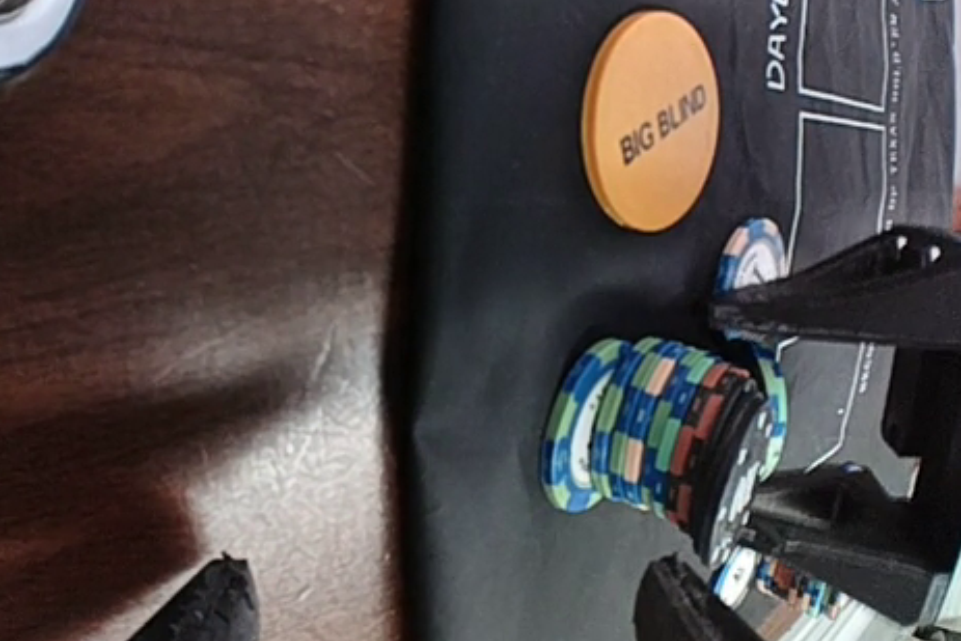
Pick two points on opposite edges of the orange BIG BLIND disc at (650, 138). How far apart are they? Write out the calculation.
Physical span ≈ 4.7 cm
Opposite edges: (650, 13), (650, 231)
Span in pixels = 231 − 13 = 218 px
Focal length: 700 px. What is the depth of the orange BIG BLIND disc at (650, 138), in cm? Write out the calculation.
Depth = focal length × physical span / span in pixels = 700 × 4.7 / 218 = 15.1 cm
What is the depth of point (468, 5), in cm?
11.0
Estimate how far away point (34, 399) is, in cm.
8.2
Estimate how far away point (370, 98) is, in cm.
10.8
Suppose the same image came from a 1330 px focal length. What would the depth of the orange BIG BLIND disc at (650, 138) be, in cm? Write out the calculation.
Depth = focal length × physical span / span in pixels = 1330 × 4.7 / 218 = 28.7 cm
